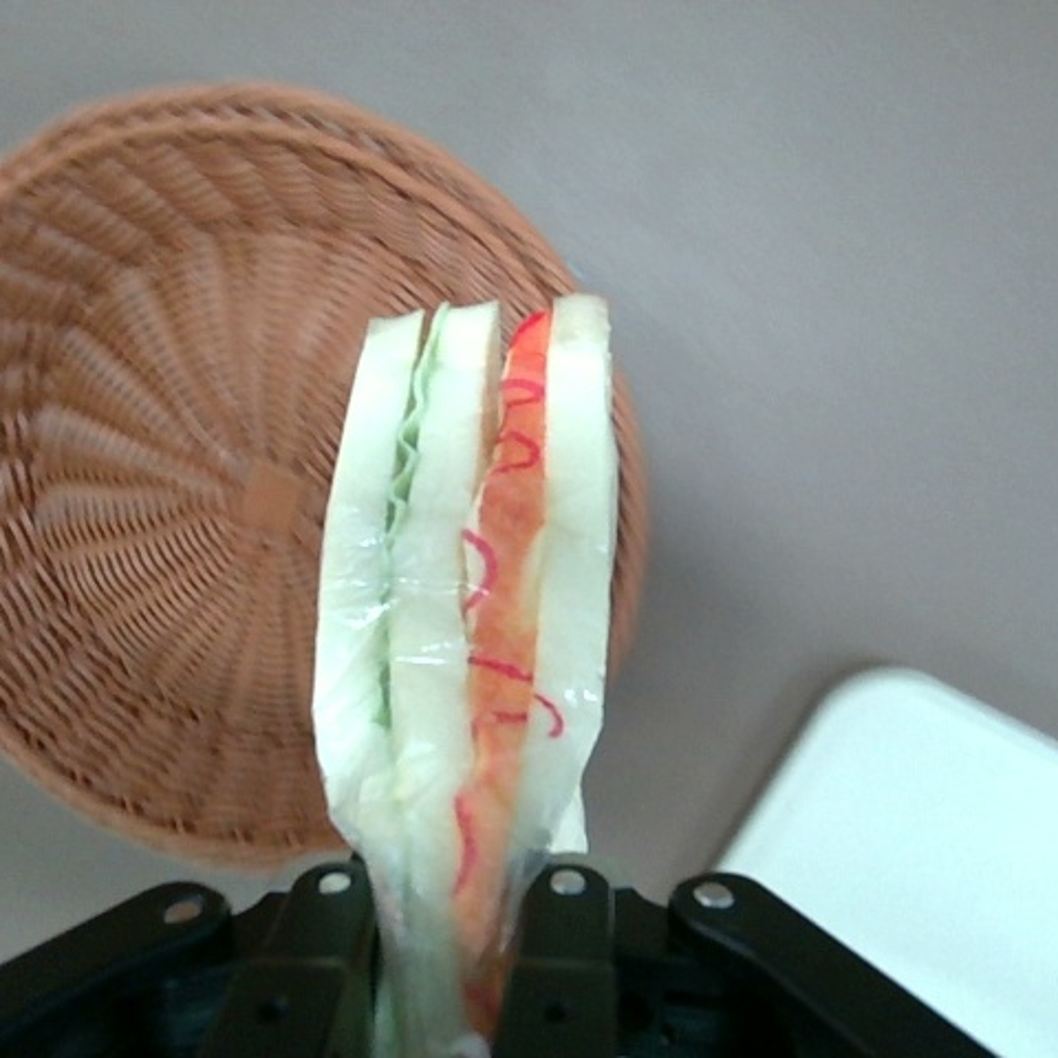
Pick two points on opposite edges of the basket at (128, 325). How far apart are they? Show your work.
Actual size ≈ 28.0 cm
Opposite edges: (31, 775), (317, 96)
Apparent size = √((317 − 31)² + (775 − 96)²) = 737 px
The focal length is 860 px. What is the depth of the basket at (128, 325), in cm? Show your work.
Depth = focal length × actual size / apparent size = 860 × 28.0 / 737 = 32.7 cm
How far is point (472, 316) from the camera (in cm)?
17.0
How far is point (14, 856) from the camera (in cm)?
41.6
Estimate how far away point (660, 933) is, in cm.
11.2
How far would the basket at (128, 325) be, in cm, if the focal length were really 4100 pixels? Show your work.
Depth = focal length × actual size / apparent size = 4100 × 28.0 / 737 = 155.8 cm
